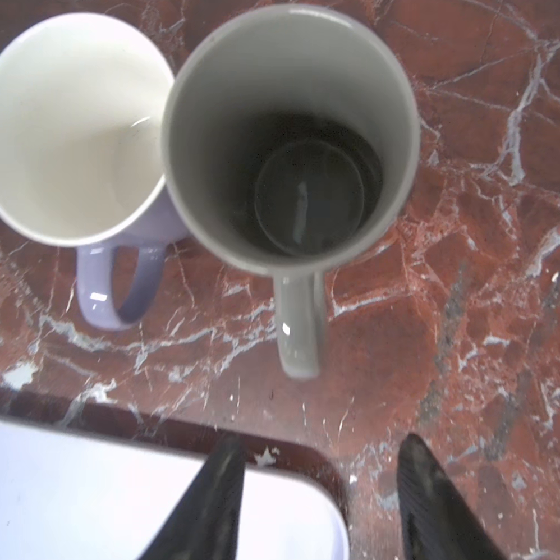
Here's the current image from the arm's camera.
### If someone viewed this photo upside down, would the handle at <298, 291> look higher than the lavender mug at <69, 104> to them?
yes

### If the lavender mug at <69, 104> were spun around to face directly toward the handle at <298, 291>, which side of the picture would it be facing, left or right?
right

### When pixel columns are numbered from the right, which object has the smaller column index, the handle at <298, 291> or the lavender mug at <69, 104>?
the handle

